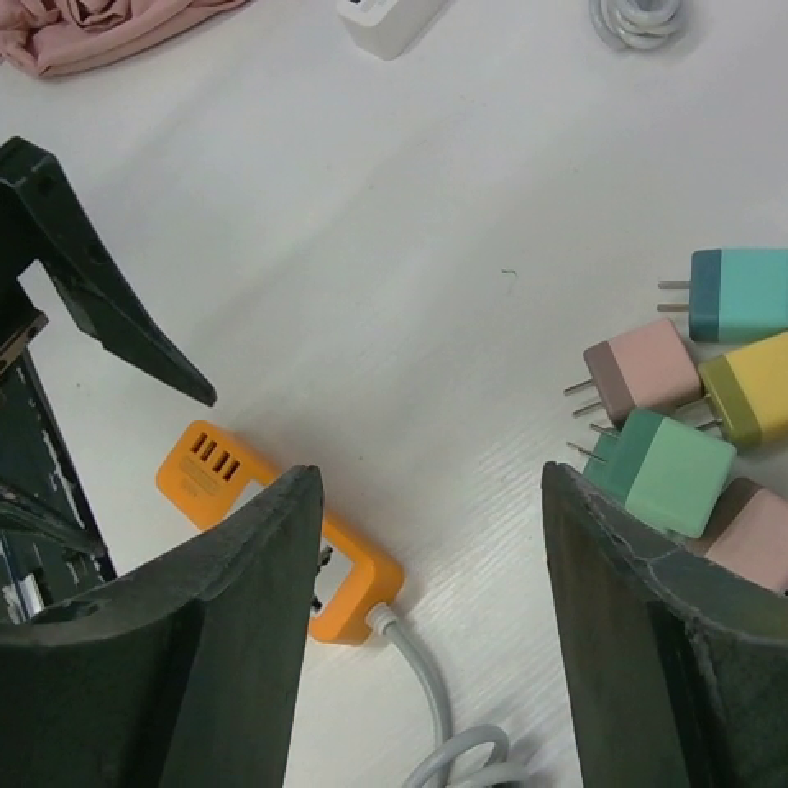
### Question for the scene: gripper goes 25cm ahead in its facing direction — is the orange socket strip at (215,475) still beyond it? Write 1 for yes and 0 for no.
0

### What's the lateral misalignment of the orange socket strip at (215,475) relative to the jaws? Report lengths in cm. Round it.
12cm left

